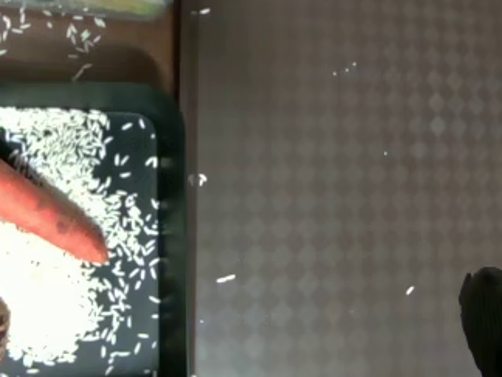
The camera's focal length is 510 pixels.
Based on this wrist cam shot, is the brown tray at (372, 96) left of where the TCP is now?
[A] Yes
[B] No
B

how far forward must the claw go to be level with the brown tray at (372, 96)
[A] 25.6 cm
[B] 15.0 cm
A

